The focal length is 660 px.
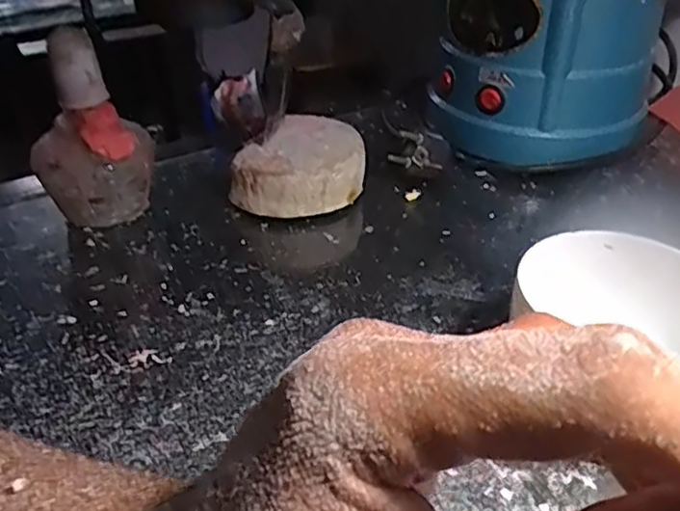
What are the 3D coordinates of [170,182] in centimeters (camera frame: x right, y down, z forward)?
(-12.3, -5.2, 47.8)

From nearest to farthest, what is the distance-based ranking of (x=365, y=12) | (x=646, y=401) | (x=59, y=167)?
(x=646, y=401) < (x=59, y=167) < (x=365, y=12)

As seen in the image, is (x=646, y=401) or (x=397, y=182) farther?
(x=397, y=182)

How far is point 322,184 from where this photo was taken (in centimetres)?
42.0

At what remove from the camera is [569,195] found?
18.61 inches

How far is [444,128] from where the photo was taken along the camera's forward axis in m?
0.51

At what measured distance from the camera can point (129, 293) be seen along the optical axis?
375mm

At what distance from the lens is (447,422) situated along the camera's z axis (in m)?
0.10

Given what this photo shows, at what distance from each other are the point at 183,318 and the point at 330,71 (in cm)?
66.3

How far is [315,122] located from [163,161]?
0.12m

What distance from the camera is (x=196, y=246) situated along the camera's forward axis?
0.41 meters

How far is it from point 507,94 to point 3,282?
349 mm

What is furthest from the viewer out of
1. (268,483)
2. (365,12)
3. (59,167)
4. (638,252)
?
(365,12)

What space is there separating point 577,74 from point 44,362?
1.241ft

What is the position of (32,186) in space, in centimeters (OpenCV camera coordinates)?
(-22.3, -5.0, 48.0)

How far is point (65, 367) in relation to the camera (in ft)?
1.07

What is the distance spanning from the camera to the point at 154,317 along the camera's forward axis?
0.36 metres

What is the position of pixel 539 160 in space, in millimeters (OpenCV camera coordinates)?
(146, -69, 484)

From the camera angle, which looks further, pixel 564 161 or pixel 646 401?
pixel 564 161

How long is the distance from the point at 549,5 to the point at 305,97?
18.10 inches

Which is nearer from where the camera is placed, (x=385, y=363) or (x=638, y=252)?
(x=385, y=363)

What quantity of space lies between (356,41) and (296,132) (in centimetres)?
56.0

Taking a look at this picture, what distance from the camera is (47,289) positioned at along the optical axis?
0.38 meters
